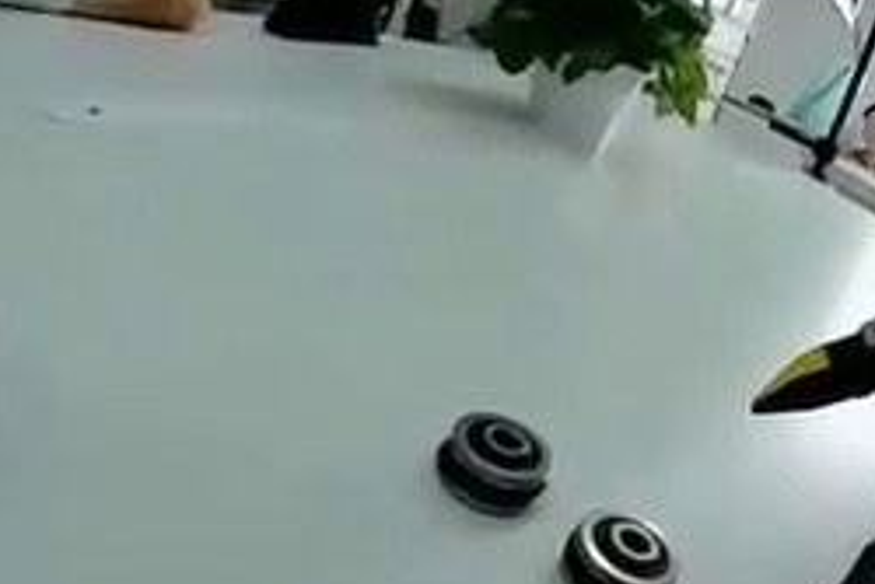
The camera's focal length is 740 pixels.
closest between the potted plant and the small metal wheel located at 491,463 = small metal wheel
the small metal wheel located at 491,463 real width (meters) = 0.041
